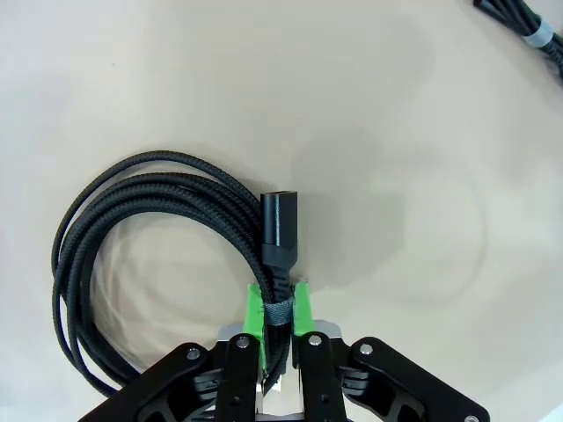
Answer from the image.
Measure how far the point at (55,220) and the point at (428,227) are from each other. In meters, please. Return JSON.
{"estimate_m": 0.197}

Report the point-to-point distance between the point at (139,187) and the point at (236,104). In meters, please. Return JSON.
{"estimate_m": 0.057}

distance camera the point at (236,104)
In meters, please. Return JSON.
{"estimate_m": 0.134}

